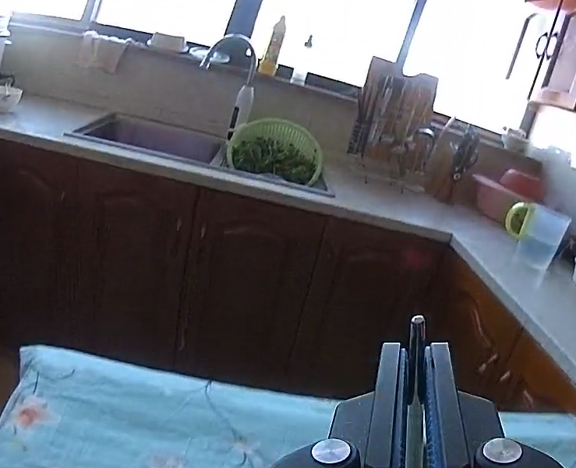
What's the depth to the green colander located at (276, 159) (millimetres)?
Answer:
1487 mm, roughly.
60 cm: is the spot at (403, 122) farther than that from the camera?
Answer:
yes
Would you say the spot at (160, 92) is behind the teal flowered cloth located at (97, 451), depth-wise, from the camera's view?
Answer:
yes
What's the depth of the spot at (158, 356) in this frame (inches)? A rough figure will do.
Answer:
About 56 in.
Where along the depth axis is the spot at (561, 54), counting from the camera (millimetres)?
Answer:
Maybe 1336 mm.
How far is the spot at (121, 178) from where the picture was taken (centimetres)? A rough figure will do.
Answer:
Looks like 122 cm.
